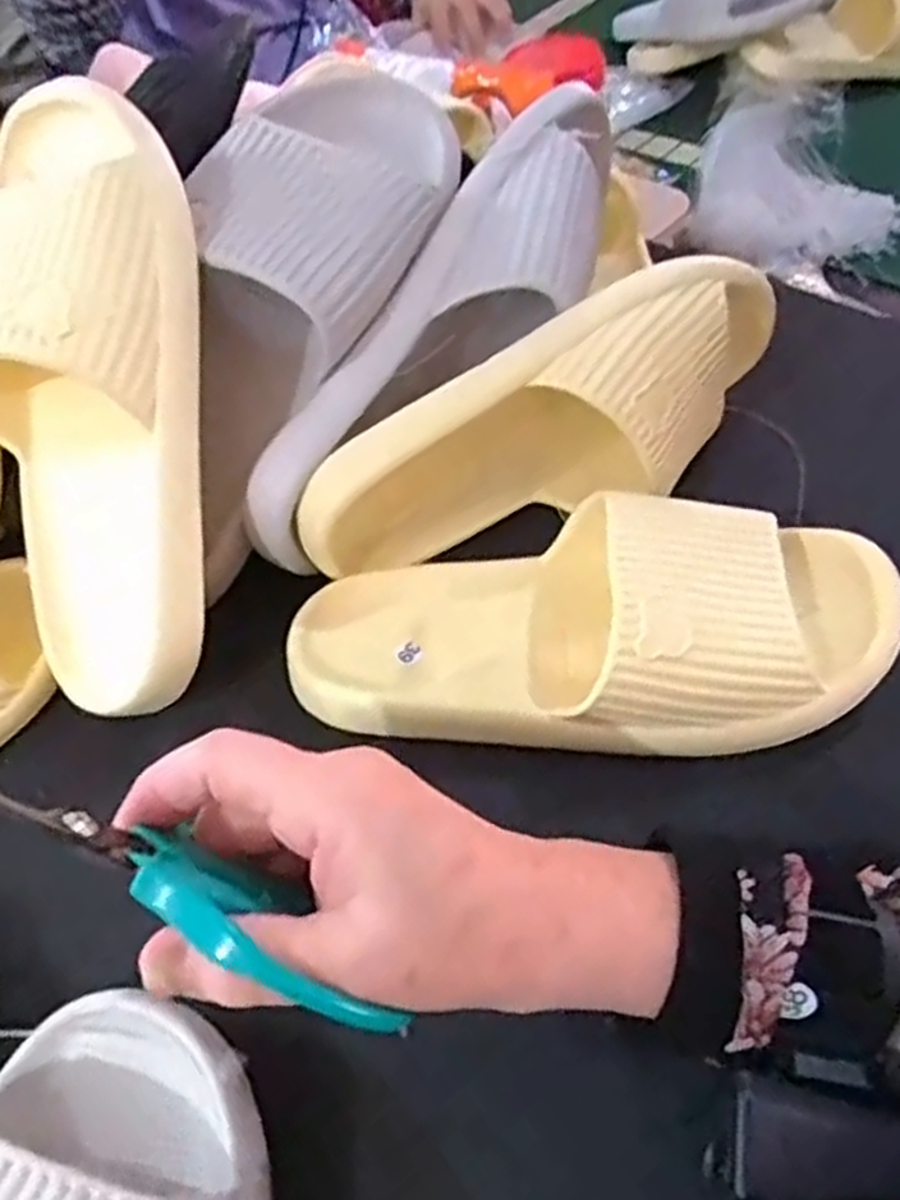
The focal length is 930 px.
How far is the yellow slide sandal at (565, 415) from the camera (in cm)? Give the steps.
Edge pixels: (309, 562), (775, 299)
True size ≈ 24.5 cm
Size in pixels = sqrt((775 - 309)^2 + (562 - 299)^2) = 535 px
Depth = focal length * true size / size in pixels = 930 * 24.5 / 535 = 42.6 cm
